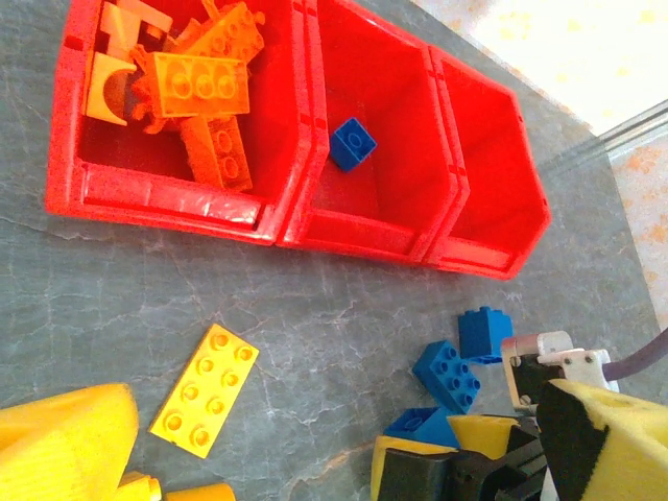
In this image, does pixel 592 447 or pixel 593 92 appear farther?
pixel 593 92

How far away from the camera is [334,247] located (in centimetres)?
27.4

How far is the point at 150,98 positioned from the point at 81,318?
0.409 ft

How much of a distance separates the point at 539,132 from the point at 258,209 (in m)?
0.528

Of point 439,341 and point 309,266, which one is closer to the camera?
point 309,266

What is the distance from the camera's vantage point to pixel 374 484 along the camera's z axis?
0.237 m

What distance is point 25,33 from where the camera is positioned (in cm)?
24.0

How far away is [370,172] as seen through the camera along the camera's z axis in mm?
359

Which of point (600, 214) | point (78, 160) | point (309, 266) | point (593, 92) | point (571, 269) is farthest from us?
point (593, 92)

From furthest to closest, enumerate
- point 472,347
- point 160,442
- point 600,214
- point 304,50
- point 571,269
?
1. point 600,214
2. point 571,269
3. point 472,347
4. point 304,50
5. point 160,442

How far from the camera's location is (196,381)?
0.221m

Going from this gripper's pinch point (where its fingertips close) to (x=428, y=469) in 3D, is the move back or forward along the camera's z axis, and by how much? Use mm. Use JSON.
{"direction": "forward", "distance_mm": 109}

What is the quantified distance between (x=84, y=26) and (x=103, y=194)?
0.242ft

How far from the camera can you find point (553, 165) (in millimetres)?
591

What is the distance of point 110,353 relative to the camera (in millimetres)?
210

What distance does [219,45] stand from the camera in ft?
0.840

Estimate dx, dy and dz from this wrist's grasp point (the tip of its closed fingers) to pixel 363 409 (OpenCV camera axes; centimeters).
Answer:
(2.3, 7.4, 18.8)

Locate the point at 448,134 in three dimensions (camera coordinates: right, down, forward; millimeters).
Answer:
(91, -89, 310)

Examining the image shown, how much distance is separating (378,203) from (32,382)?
0.862 feet

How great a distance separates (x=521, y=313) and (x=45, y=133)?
42.7 centimetres

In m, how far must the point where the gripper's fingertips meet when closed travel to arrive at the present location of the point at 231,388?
0.149

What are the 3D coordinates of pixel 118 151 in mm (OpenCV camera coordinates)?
(-125, -59, 241)

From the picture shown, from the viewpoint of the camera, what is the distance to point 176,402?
0.696 ft

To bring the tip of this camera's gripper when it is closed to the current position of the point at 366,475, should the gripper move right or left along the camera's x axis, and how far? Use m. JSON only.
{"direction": "right", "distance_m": 0.024}

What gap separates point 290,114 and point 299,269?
0.107 meters

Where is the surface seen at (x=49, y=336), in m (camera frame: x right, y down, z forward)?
(-0.137, 0.042, 0.199)
